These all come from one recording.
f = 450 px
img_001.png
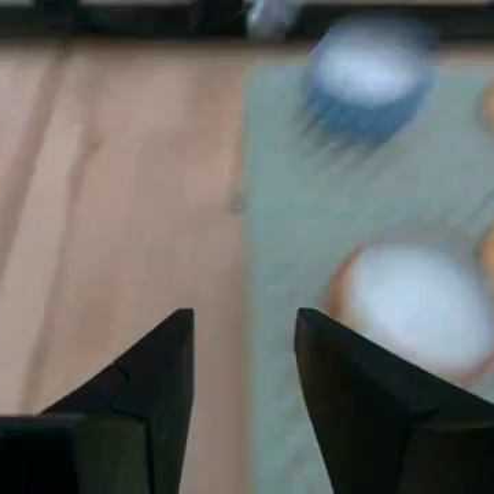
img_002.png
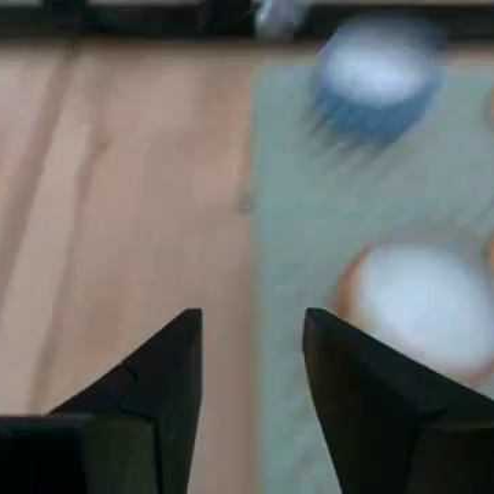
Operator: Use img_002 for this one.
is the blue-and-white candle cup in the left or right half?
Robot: Right
